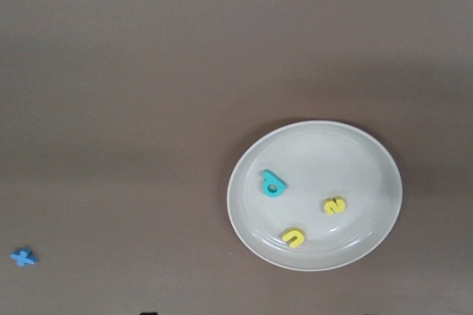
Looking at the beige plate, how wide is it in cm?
Approx. 19.8 cm.

